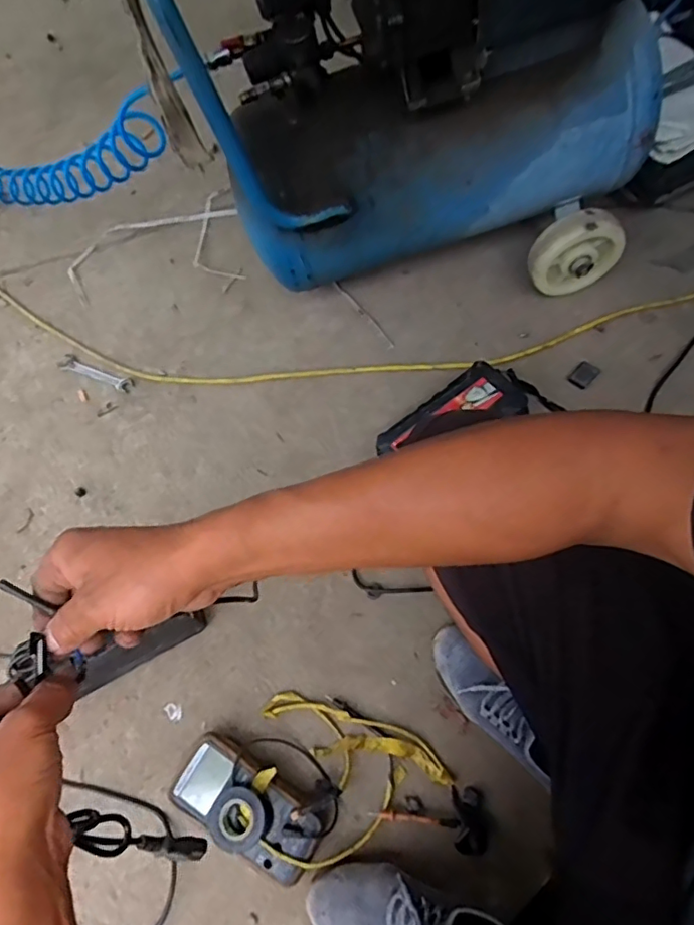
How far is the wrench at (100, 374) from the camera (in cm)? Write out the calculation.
Edge pixels: (62, 360), (133, 387)
True span across the view ≈ 12.8 cm
Span in the image = sqrt((133 - 62)^2 + (387 - 360)^2) = 76 px
Focal length ≈ 570 px
Depth = focal length * true span / span in the image = 570 * 12.8 / 76 = 96.0 cm
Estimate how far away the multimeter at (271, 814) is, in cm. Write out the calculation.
Edge pixels: (189, 757), (310, 858)
True span across the view ≈ 18.3 cm
Span in the image = sqrt((310 - 189)^2 + (858 - 757)^2) = 158 px
Depth = focal length * true span / span in the image = 570 * 18.3 / 158 = 66.0 cm
